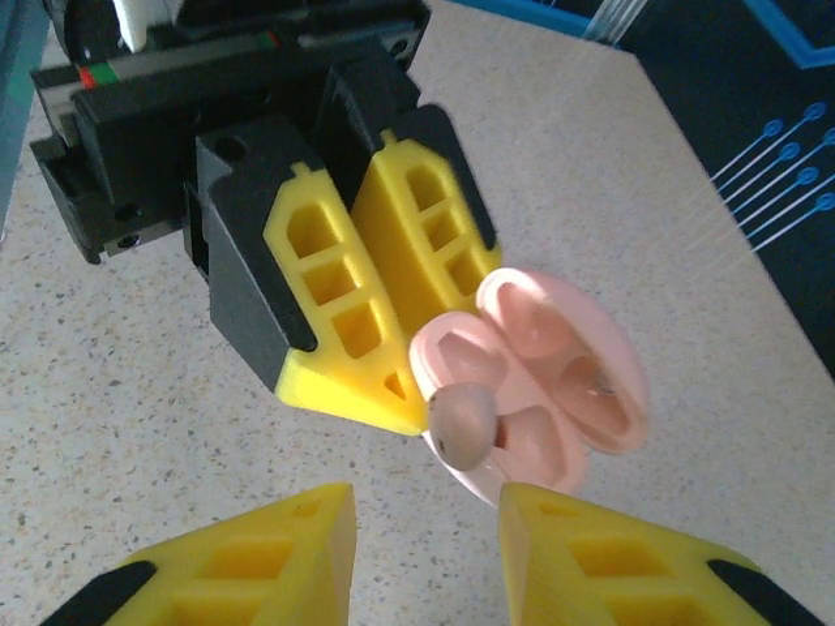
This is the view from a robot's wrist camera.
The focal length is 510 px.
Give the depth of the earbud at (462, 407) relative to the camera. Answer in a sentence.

From where the picture was taken, the earbud at (462, 407) is about 106 millimeters away.

